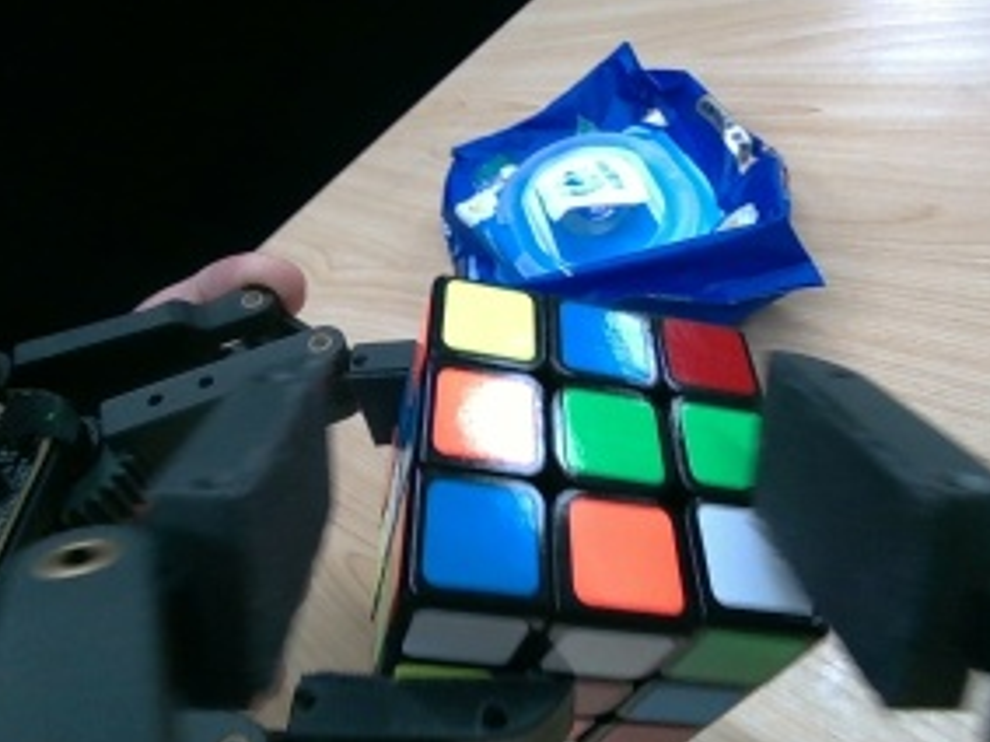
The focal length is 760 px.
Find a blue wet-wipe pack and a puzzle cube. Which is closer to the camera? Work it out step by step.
Blue wet-wipe pack: pixel (620, 201), depth ≈ 29.8 cm
Puzzle cube: pixel (582, 565), depth ≈ 9.9 cm
Depths: 9.9 < 29.8
Answer: puzzle cube
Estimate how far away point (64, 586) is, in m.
0.061
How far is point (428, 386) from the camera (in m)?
0.113
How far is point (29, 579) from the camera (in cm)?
6.2
